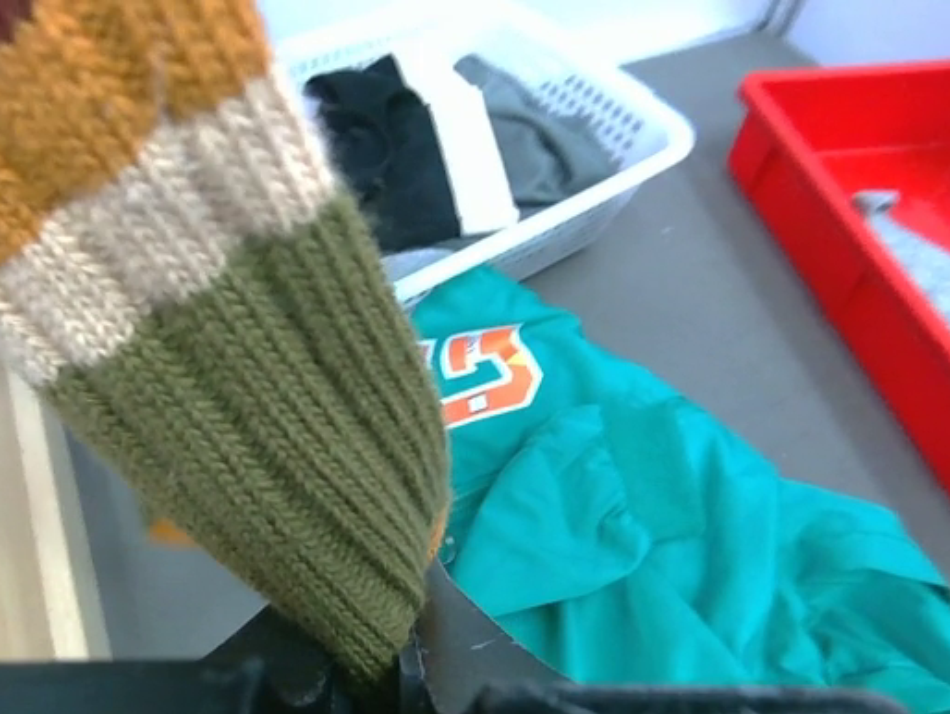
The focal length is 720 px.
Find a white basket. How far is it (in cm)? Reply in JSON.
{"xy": [642, 130], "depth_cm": 52.4}
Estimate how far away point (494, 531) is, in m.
0.363
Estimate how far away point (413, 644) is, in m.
0.086
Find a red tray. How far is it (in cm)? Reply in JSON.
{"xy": [830, 134], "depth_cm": 64.2}
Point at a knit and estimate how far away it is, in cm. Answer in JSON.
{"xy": [102, 174], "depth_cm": 5.2}
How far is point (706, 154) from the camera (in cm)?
66.2
